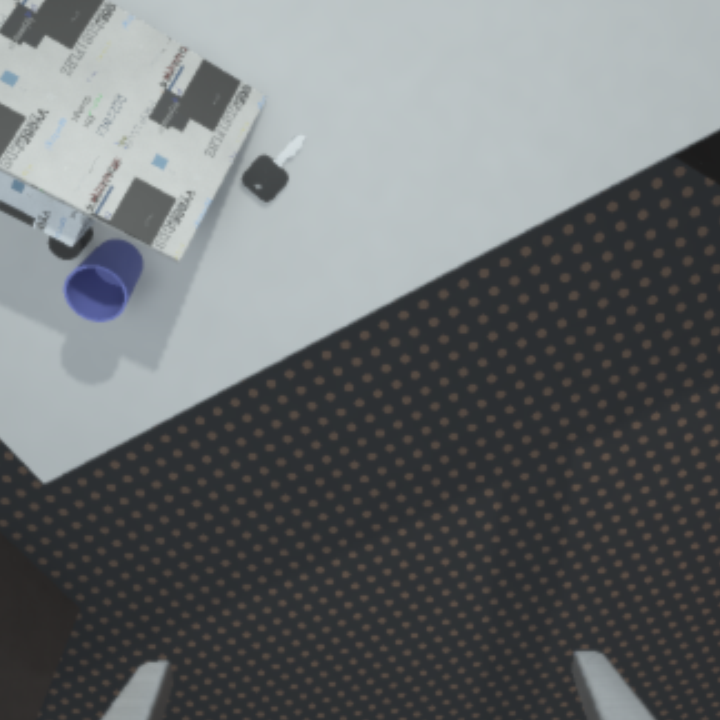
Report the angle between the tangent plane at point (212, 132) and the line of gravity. 48°
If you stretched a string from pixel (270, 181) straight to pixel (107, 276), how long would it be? 5 in
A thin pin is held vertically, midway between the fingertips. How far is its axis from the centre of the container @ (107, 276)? 7 in
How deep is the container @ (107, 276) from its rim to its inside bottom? 2 in
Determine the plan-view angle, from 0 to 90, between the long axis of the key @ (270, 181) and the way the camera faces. 46°
